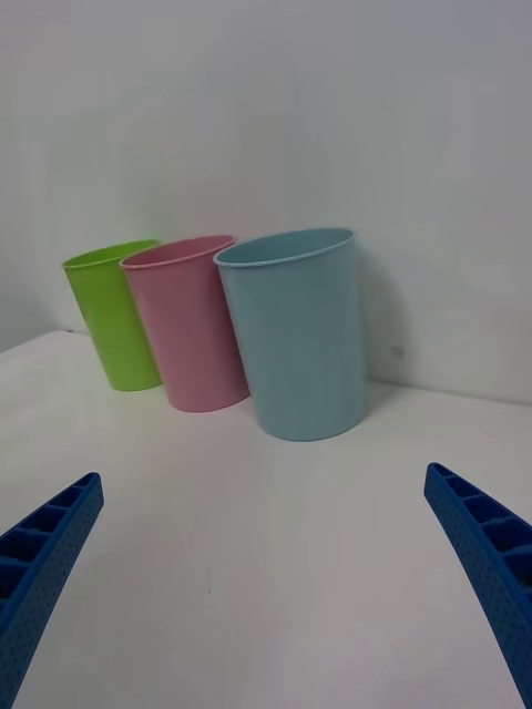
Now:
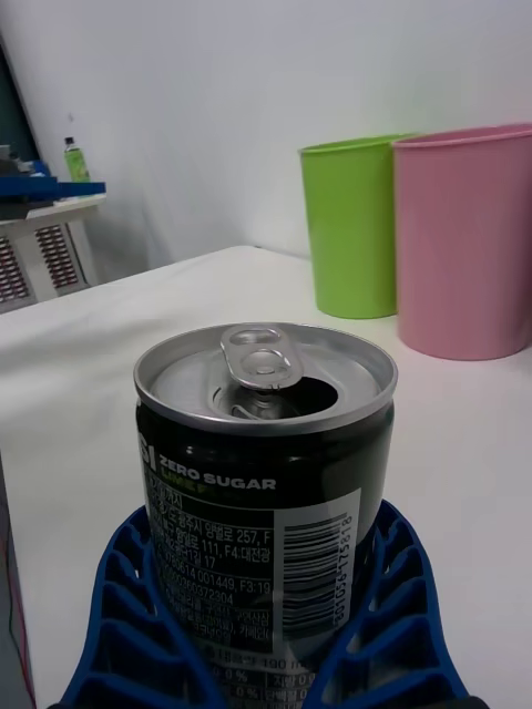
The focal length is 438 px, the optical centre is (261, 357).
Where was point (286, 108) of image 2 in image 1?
[64, 216]
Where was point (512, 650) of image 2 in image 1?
[185, 608]
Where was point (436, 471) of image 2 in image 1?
[169, 503]
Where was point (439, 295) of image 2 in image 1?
[179, 367]
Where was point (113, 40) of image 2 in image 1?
out of view
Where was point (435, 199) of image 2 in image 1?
[154, 303]
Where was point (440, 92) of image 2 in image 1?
[168, 211]
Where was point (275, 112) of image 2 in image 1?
[56, 219]
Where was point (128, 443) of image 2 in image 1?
out of view
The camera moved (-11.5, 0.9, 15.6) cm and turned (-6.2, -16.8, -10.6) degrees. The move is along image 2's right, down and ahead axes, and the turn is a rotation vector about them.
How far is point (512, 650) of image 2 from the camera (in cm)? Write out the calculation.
In image 1: (185, 608)
Lens distortion: too large to triangulate
Depth ≈ 21.9 cm
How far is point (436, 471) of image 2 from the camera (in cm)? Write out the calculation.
In image 1: (169, 503)
Lens distortion: small
With the camera's turn undone = (169, 503) rotated by (6.2, 16.8, 10.6) degrees = (279, 442)
Parallax in x = 279 - 436 = -157 px
Pixels from centre = 279 - 261 = 18 px
Depth = (focal length · move right - pixels from centre · move ahead) / parallax = (438 · (-11.5) - 18 · 15.6) / (-157) = (-5037 - 280.8) / (-157) = -5317.8 / (-157) = 33.9 cm
